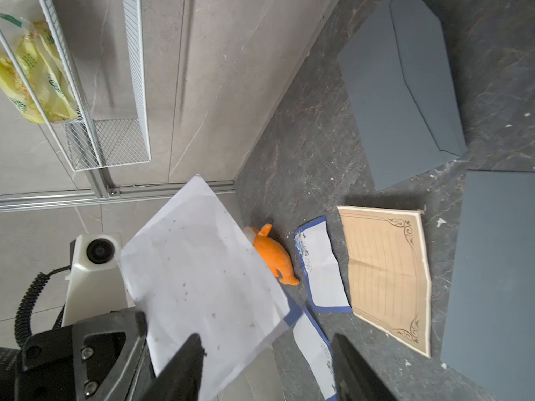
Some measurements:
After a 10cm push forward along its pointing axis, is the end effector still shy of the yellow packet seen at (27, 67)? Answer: Yes
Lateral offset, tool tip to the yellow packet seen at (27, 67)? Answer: Best guess: 27.9cm left.
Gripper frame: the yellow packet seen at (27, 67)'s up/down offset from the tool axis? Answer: Target offset 10.5cm up.
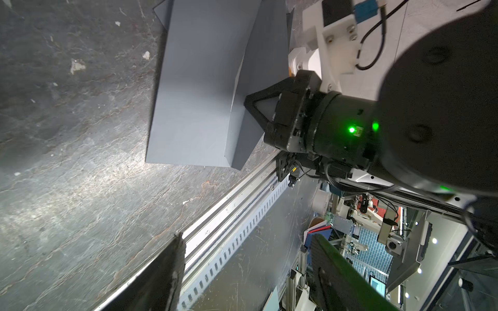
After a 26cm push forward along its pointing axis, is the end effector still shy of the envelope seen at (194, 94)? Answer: No
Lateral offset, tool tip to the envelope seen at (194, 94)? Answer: Best guess: 6.4cm left.
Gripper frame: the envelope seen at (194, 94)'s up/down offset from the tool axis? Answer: Target offset 4.9cm up.
